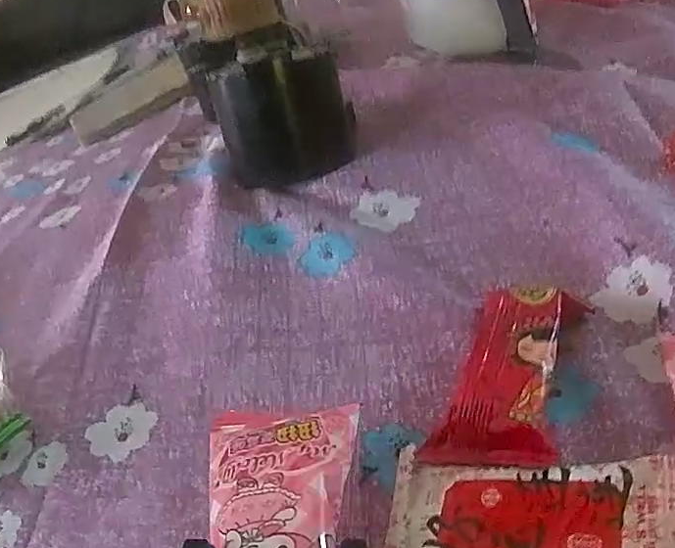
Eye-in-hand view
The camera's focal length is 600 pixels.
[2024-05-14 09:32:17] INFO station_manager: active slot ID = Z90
[request] I want to know how far the surface at <49, 356> is from the camera. Use metres. Digits only.
[reply] 0.215
[request] How far back from the red packet at <509, 380> is the surface at <626, 276> along the optical axis (metres)? Digits only.
[reply] 0.028
[request] distance from camera to the surface at <668, 362> (metres)? Digits only.
[reply] 0.131
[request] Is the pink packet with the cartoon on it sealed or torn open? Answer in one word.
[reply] Sealed
[request] Estimate the distance that separates the surface at <344, 60> and the pink cartoon snack packet at <279, 512>. Use metres. Digits only.
[reply] 0.323
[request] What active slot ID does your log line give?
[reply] The active slot ID is Z90.
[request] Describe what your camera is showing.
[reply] Several colourful snack packets lie on a purple cloth with white and blue flowers, with a dark cylindrical object and a few other items further back.
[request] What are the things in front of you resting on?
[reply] They are resting on a purple cloth with a floral pattern.
